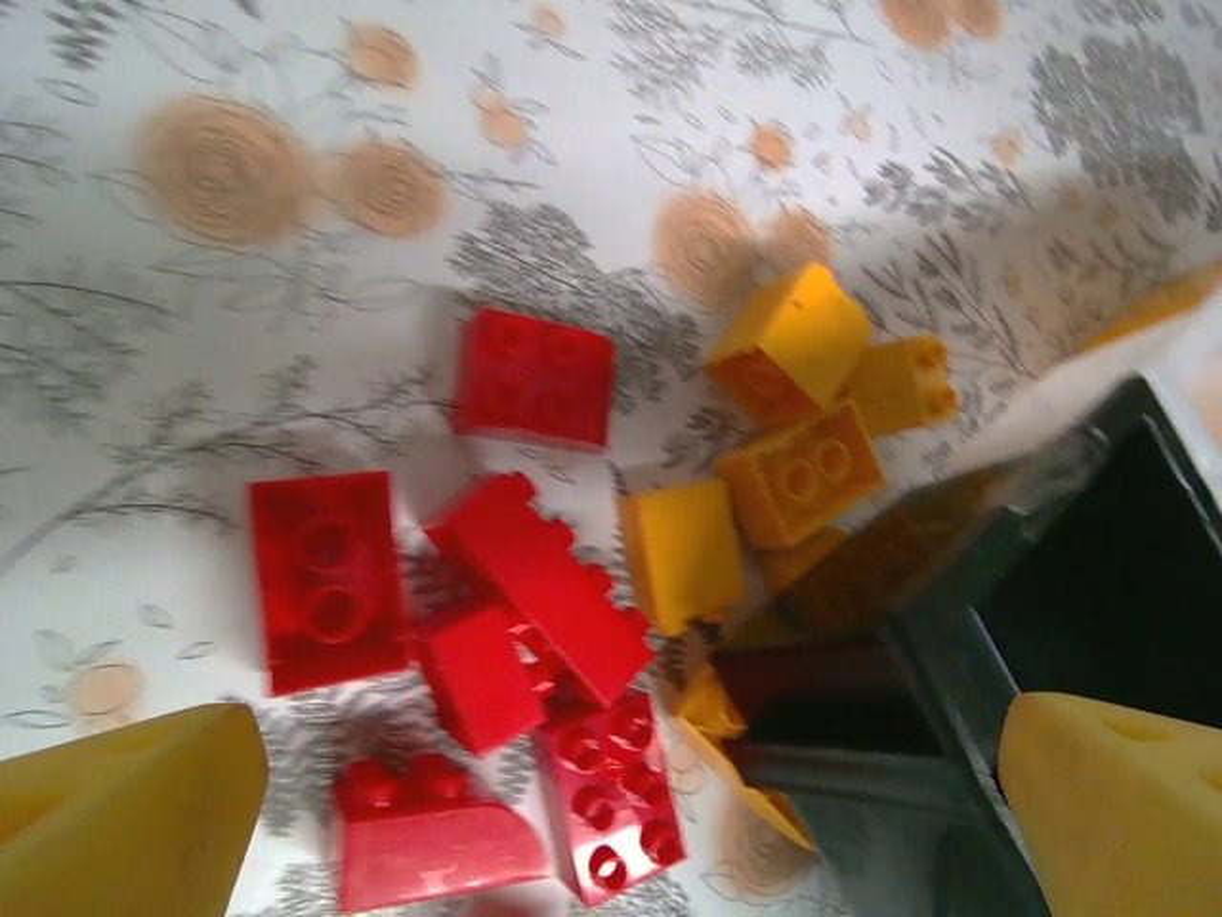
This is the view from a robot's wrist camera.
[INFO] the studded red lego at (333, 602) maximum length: 47 millimeters
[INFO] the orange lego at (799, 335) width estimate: 49 millimeters
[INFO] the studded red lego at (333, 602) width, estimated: 30 millimeters
